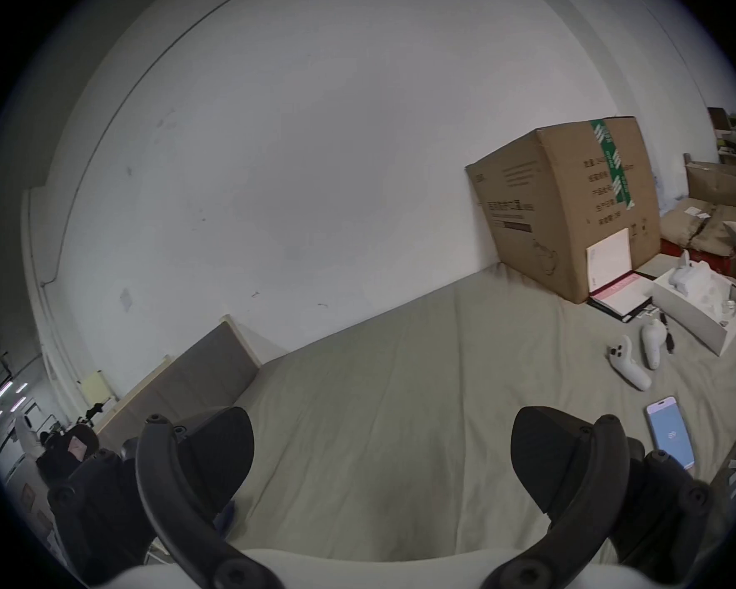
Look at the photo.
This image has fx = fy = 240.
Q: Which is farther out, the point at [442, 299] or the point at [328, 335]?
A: the point at [328, 335]
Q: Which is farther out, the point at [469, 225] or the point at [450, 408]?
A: the point at [469, 225]
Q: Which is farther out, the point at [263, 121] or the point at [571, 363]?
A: the point at [263, 121]
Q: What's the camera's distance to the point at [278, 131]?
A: 37.6 in
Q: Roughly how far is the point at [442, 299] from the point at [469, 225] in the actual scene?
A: 15.6 in
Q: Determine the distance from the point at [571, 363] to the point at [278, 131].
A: 56.8 in
